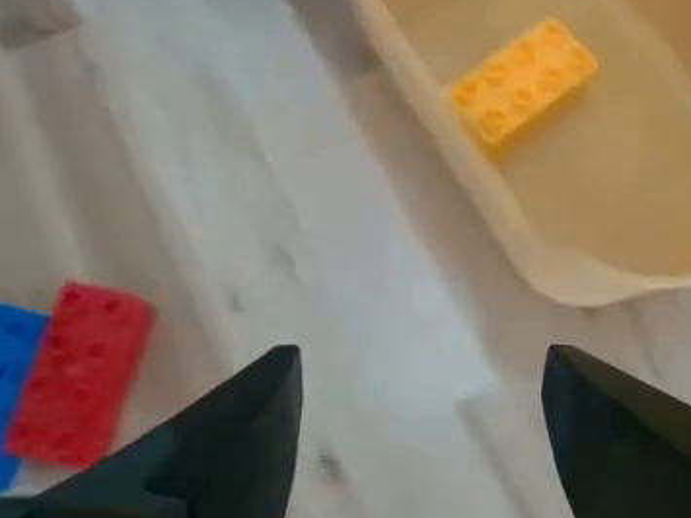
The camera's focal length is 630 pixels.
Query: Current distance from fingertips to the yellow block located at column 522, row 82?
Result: Around 19.0 centimeters to the yellow block located at column 522, row 82.
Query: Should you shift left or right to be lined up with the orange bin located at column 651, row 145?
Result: From what I can see, right.
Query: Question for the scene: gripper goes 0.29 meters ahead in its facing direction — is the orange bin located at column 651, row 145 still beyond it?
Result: no
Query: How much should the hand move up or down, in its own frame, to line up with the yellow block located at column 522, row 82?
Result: In the gripper frame, the vertical correction needed to align with the yellow block located at column 522, row 82 is 3.5 centimeters up.
